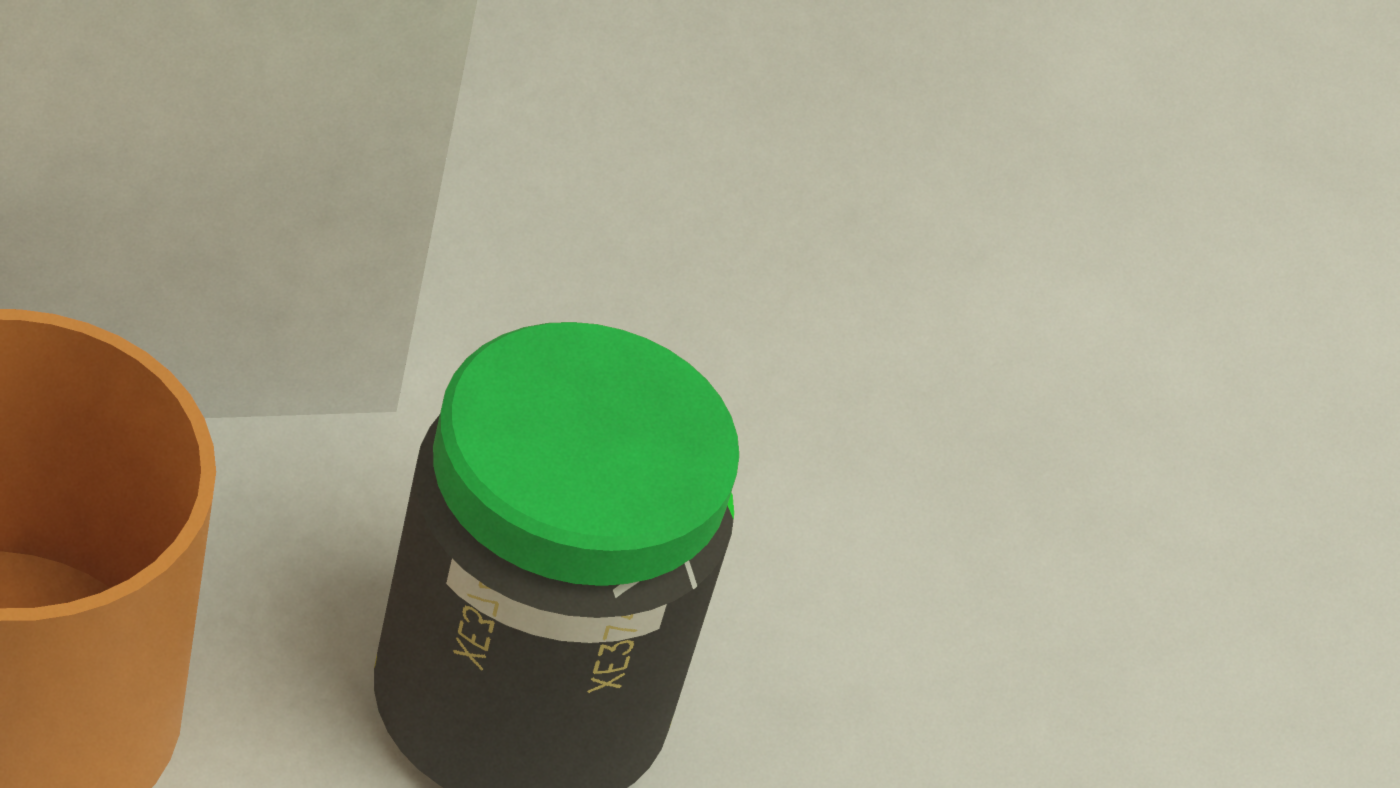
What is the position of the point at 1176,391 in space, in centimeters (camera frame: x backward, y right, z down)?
(-84.5, 12.2, -0.1)

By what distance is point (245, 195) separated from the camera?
0.722 meters

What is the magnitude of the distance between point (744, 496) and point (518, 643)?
0.135 m

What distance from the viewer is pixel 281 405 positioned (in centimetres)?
77.7

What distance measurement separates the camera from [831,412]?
2.677ft

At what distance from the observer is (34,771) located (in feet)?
2.178

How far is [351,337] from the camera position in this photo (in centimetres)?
76.4

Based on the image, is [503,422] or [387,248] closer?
[503,422]

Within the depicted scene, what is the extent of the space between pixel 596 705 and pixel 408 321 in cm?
12.3

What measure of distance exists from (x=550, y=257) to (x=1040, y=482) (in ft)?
0.444

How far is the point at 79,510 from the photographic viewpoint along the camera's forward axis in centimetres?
71.8

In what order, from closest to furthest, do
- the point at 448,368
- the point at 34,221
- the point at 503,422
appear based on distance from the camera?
the point at 503,422 < the point at 34,221 < the point at 448,368

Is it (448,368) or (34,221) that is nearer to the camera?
(34,221)

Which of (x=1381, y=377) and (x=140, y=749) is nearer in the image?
(x=140, y=749)

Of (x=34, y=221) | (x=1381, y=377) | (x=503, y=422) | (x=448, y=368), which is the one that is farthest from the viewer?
(x=1381, y=377)

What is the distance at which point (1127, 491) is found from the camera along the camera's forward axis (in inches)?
32.20

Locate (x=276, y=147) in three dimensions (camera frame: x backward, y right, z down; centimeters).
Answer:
(-71.3, -9.2, -5.3)

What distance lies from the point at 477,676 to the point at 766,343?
0.175m

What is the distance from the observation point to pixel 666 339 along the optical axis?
2.696ft

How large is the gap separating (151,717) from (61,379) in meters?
0.073

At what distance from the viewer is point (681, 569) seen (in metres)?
0.669

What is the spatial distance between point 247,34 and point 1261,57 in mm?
363

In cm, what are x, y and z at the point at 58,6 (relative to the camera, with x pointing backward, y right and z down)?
(-67.0, -13.0, -7.9)
